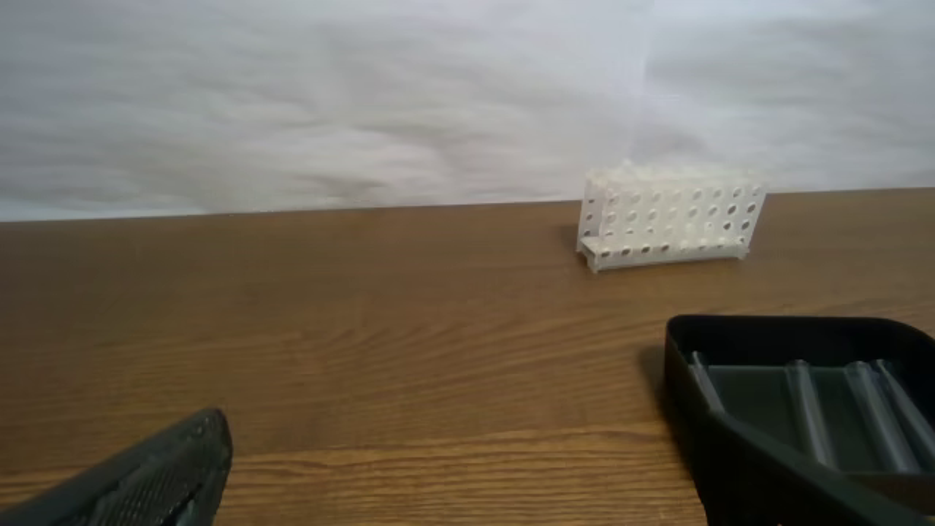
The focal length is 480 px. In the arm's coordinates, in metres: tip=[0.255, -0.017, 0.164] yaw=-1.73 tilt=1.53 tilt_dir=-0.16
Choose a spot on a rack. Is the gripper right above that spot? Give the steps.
Rack: at (671, 219)
Spot straight below the gripper: below the image
Error right in the image ≈ 0.192 m
Error up in the image ≈ 0.379 m
Image right, in the arm's axes = (cos(yaw), sin(yaw)) = (cos(-1.73), sin(-1.73)) = (-0.159, -0.987)
Image up, in the arm's axes = (-sin(yaw), cos(yaw)) = (0.987, -0.159)
Move = error right × image right + error up × image up = 0.192 × (-0.159, -0.987) + 0.379 × (0.987, -0.159) = (0.344, -0.250) m
New position = tip + move = (0.255, -0.017) + (0.344, -0.250) = (0.599, -0.267) m
Length of the move = √(0.344² + (-0.250)²) = 0.425 m
Lined up (within 0.02 m)? 0.425 ≥ 0.02, so no
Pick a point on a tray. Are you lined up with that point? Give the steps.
Tray: at (687, 383)
Spot straight below the gripper: below the image
Error right in the image ≈ 0.137 m
Error up in the image ≈ 0.165 m
Image right, in the arm's axes = (cos(yaw), sin(yaw)) = (cos(-1.73), sin(-1.73)) = (-0.159, -0.987)
Image up, in the arm's axes = (-sin(yaw), cos(yaw)) = (0.987, -0.159)
Move = error right × image right + error up × image up = 0.137 × (-0.159, -0.987) + 0.165 × (0.987, -0.159) = (0.141, -0.161) m
New position = tip + move = (0.255, -0.017) + (0.141, -0.161) = (0.396, -0.178) m
Length of the move = √(0.141² + (-0.161)²) = 0.214 m
Lined up (within 0.02 m)? 0.214 ≥ 0.02, so no
